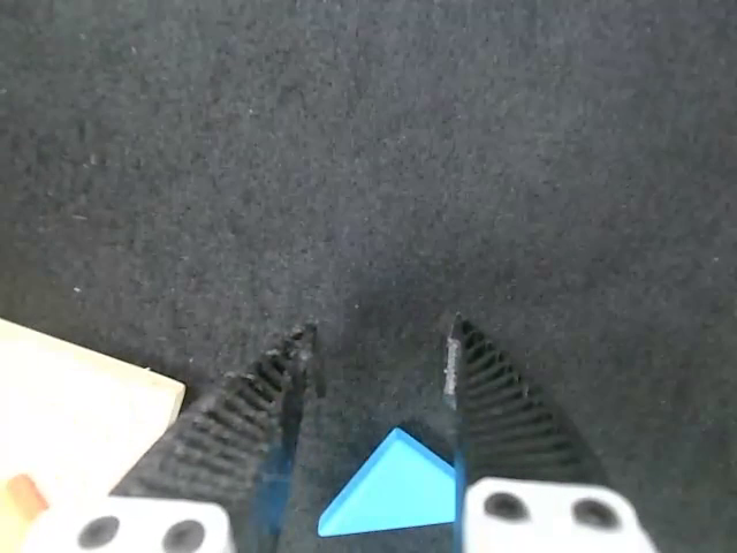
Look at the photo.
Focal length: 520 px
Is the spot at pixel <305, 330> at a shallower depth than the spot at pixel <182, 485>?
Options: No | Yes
No
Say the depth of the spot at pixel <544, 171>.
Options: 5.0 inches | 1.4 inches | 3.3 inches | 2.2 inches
5.0 inches
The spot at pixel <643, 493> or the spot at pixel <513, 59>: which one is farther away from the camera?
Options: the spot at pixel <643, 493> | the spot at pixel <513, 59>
the spot at pixel <643, 493>
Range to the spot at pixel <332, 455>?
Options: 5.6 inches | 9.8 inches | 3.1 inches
5.6 inches
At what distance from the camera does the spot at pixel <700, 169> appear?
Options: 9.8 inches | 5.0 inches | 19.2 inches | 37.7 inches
5.0 inches
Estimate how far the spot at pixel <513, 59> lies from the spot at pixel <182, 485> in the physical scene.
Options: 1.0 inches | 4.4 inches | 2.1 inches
4.4 inches
